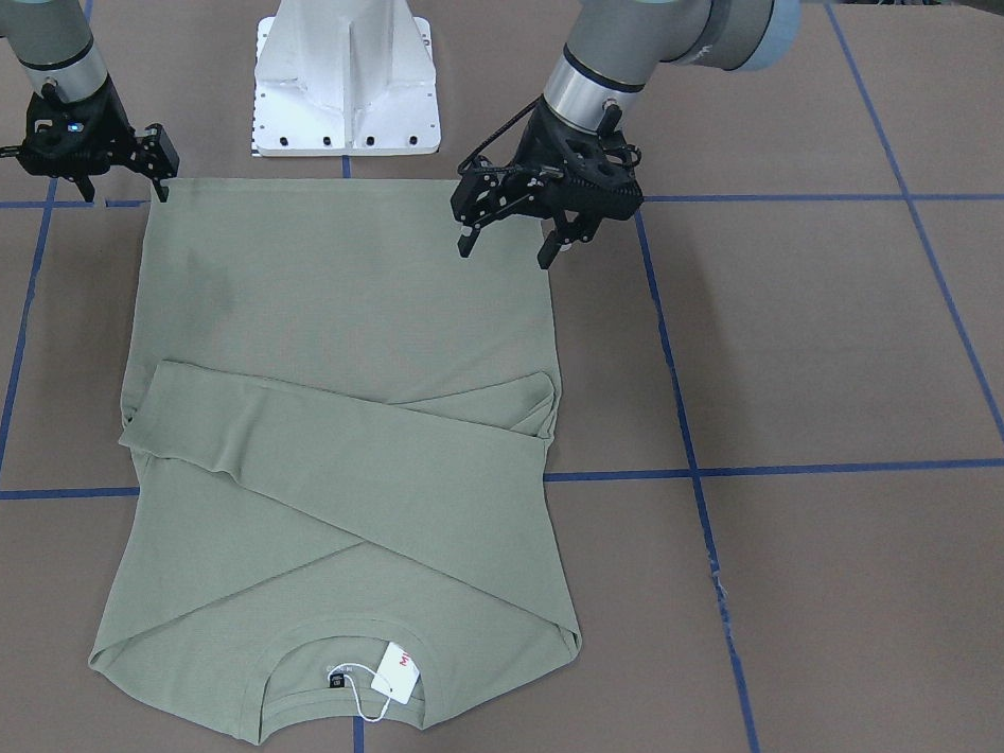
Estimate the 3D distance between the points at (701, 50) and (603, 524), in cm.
48.9
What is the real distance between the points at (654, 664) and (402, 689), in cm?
26.4
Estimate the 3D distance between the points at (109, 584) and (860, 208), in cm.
109.3
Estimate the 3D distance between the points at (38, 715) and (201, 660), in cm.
16.2
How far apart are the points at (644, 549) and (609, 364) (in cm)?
23.3
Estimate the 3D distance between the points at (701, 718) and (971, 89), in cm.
107.5
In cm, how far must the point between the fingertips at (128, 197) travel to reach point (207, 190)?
12.2
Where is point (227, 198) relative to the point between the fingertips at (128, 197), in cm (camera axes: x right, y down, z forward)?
10.0, -2.2, 9.2
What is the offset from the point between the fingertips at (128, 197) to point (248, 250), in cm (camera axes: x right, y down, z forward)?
13.6, 5.5, 5.5
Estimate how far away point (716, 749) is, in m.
0.727
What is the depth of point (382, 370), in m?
0.890
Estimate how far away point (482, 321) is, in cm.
92.8
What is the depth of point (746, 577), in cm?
81.0
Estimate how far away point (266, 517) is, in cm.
80.5
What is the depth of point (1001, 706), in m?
0.764
